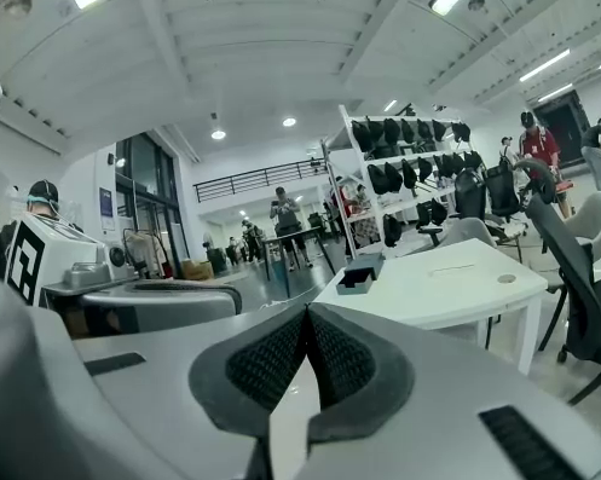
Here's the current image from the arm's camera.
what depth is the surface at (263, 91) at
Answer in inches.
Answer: I'd estimate 74.1 in.
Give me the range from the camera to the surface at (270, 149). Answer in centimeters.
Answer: Its depth is about 674.6 cm.
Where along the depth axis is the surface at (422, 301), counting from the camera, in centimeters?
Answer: About 51.0 cm from the camera.
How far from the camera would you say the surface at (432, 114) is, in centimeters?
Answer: The camera is 248.9 cm from the surface at (432, 114).
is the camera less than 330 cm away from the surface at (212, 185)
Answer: No
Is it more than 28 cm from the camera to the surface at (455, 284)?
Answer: Yes
